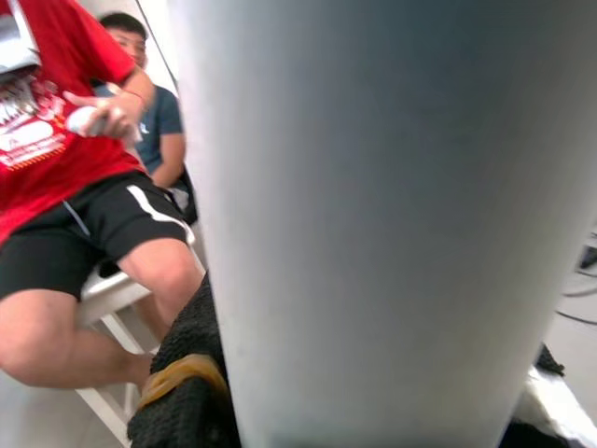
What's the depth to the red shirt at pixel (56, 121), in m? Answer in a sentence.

The red shirt at pixel (56, 121) appears at a camera distance of 0.840m.

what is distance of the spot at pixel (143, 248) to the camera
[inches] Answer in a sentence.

The distance from the camera to the spot at pixel (143, 248) is 30.7in.

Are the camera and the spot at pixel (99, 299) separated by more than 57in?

no

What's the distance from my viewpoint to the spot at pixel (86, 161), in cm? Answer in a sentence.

Measured from the camera, the spot at pixel (86, 161) is 88.7cm away.

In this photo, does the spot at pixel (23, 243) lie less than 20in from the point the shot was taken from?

no

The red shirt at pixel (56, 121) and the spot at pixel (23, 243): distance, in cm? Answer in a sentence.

The distance separating the red shirt at pixel (56, 121) and the spot at pixel (23, 243) is roughly 27.4cm.

